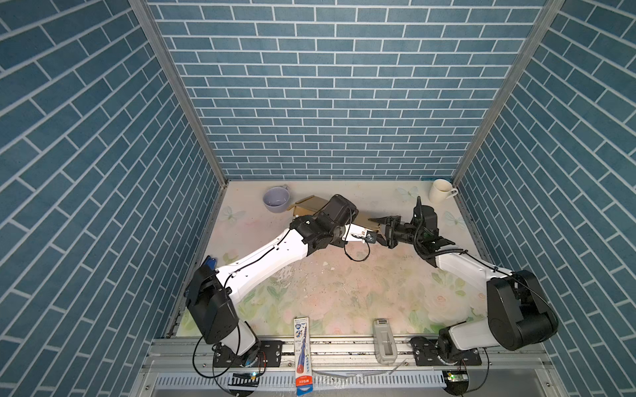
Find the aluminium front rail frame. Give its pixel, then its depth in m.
(344, 366), 0.736 m
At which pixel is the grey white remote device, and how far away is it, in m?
(385, 350), 0.719 m
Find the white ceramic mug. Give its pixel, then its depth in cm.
(441, 190), 109.2 cm
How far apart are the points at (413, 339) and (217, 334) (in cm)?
60.3
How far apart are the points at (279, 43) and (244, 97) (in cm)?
24.7
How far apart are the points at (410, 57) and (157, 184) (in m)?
0.948
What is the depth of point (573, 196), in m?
0.666
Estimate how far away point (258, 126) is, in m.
1.045
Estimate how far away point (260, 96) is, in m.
0.941
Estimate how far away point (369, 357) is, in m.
0.752
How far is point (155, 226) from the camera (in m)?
0.784
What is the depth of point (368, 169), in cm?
123.1
